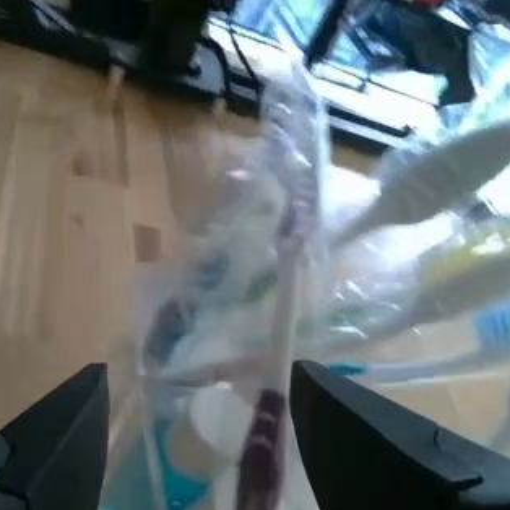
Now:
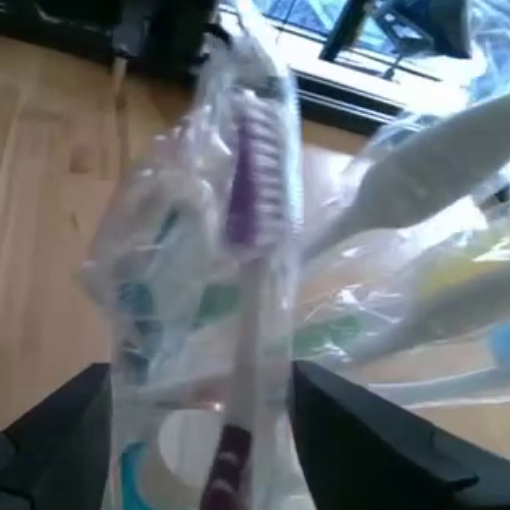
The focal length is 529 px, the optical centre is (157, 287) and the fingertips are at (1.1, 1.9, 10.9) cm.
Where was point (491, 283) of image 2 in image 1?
[485, 270]
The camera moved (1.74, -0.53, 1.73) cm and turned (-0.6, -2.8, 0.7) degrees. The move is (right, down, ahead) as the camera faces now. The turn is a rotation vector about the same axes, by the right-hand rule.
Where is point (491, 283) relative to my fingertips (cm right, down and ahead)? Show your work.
Same point in image 1: (485, 270)
Lens distortion: small
With the camera's turn undone = (485, 270) rotated by (0.6, 2.8, -0.7) degrees = (522, 260)
Shift in x = 522 - 491 = 31 px
Pixels from centre = 522 - 157 = 365 px
Depth = (focal length · move right - pixels from centre · move ahead) / shift = (529 · 1.74 - 365 · 1.73) / 31 = (920.46 - 631.45) / 31 = 289.01 / 31 = 9.3 cm
Right of the camera = (x - centre x) · depth / focal length = (491 - 157) · 9.3 / 529 = 5.9 cm
Down from the camera = (y - centre y) · depth / focal length = (283 - 287) · 9.3 / 529 = -0.1 cm
From the fingertips = (right, down, depth) - fingertips = (5.9, -0.1, 9.3) - (1.1, 1.9, 10.9) = (4.8, -2.0, -1.6) cm
Would closing now pinch that exact spot? no
